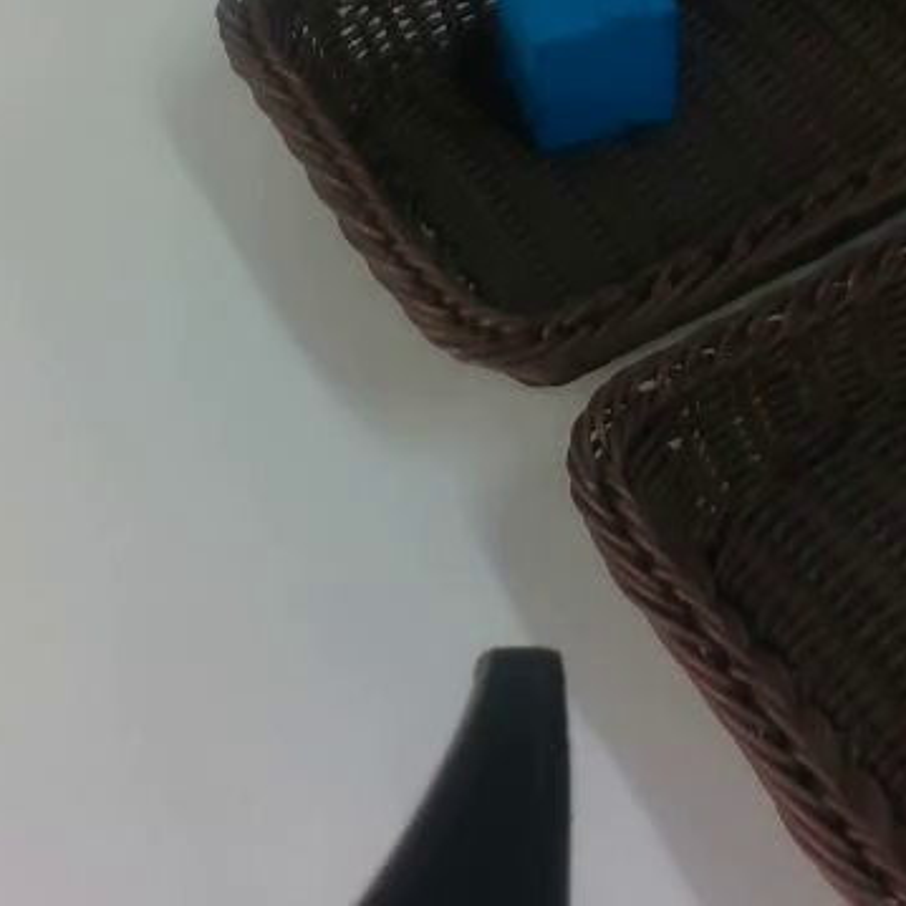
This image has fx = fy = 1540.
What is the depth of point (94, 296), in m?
0.533
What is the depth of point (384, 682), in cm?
45.4
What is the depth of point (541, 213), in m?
0.527
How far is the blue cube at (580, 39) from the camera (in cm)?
50.5
